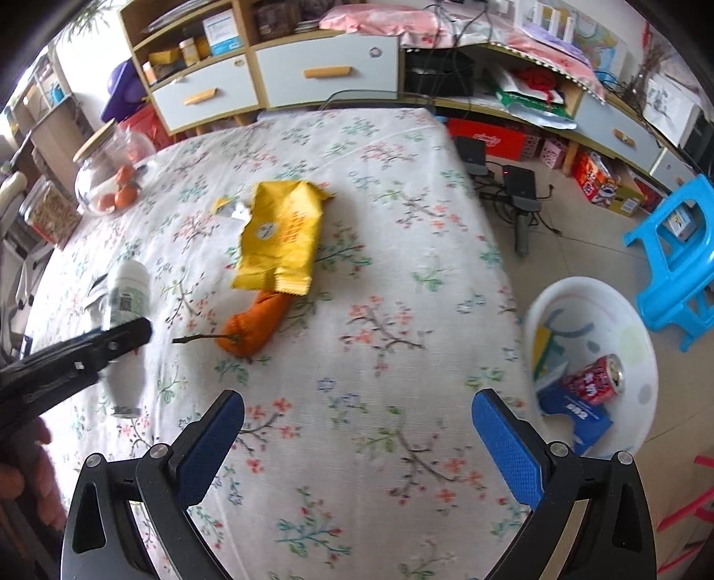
Can you see whether the surface at (x=148, y=364) or the surface at (x=363, y=538) is farther from the camera?
Options: the surface at (x=148, y=364) | the surface at (x=363, y=538)
-> the surface at (x=148, y=364)
At what distance from the camera does the surface at (x=353, y=491) appear?
Options: 14 cm | 28 cm
-> 14 cm
depth check: the surface at (x=574, y=380) vs the surface at (x=391, y=412), which is farther
Options: the surface at (x=574, y=380) | the surface at (x=391, y=412)
-> the surface at (x=574, y=380)
Less than 6 cm between the lens and the surface at (x=236, y=426)?
Options: No | Yes
-> No
Give me the range from the camera to the surface at (x=353, y=304).
Options: 37 cm | 72 cm | 19 cm
-> 19 cm
